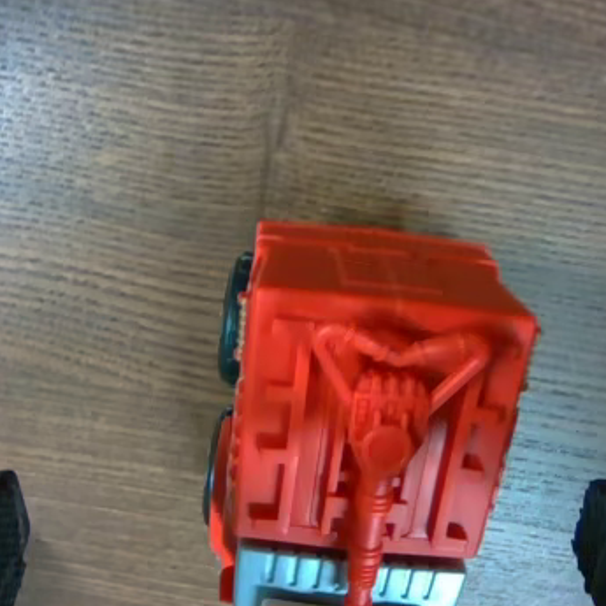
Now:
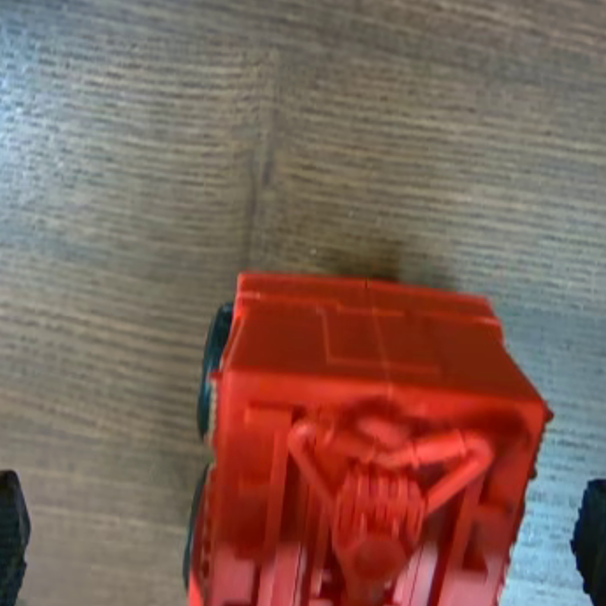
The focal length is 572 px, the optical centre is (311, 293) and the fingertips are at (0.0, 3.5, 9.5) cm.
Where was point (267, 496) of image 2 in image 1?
[291, 397]
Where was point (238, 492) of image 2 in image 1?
[265, 395]
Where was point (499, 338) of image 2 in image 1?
[495, 274]
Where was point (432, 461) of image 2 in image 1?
[437, 360]
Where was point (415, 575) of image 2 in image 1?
[421, 475]
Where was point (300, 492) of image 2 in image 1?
[320, 393]
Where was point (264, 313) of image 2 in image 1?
[283, 249]
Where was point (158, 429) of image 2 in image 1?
[177, 379]
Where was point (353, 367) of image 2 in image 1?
[366, 288]
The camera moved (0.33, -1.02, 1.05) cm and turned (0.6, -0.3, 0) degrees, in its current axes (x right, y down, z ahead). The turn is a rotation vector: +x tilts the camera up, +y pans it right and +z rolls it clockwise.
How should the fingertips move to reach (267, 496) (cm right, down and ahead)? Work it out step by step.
Match in image 1: (291, 397)
Lens distortion: small
Without the rotation = (291, 397) rotated by (-0.6, 0.3, 0) degrees = (294, 403)
Parallax in y = 403 − 496 = -93 px
Pixels from centre = 403 − 293 = 110 px
Depth = (focal length × move down − pixels from centre × move ahead) / parallax = (572 × (-1.02) − 110 × 1.05) / (-93) = (-583.44 − 115.5) / (-93) = -698.94 / (-93) = 7.5 cm
Right of the camera = (x − centre x) × depth / focal length = (267 − 311) × 7.5 / 572 = -0.6 cm
Down from the camera = (y − centre y) × depth / focal length = (496 − 293) × 7.5 / 572 = 2.7 cm
Offset = (right, down, depth) − fingertips = (-0.6, 2.7, 7.5) − (0.0, 3.5, 9.5) = (-0.6, -0.8, -2.0) cm
If I closed now, would that point be between the fingertips? maybe
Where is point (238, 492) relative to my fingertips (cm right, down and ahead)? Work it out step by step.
Match in image 1: (265, 395)
Lens distortion: small
Without the rotation = (265, 395) rotated by (-0.6, 0.3, 0) degrees = (268, 401)
Parallax in y = 401 − 492 = -91 px
Pixels from centre = 401 − 293 = 108 px
Depth = (focal length × move down − pixels from centre × move ahead) / parallax = (572 × (-1.02) − 108 × 1.05) / (-91) = (-583.44 − 113.4) / (-91) = -696.84 / (-91) = 7.7 cm
Right of the camera = (x − centre x) × depth / focal length = (238 − 311) × 7.7 / 572 = -1.0 cm
Down from the camera = (y − centre y) × depth / focal length = (492 − 293) × 7.7 / 572 = 2.7 cm
Offset = (right, down, depth) − fingertips = (-1.0, 2.7, 7.7) − (0.0, 3.5, 9.5) = (-1.0, -0.8, -1.8) cm
If I closed now, would that point be between the fingertips? maybe
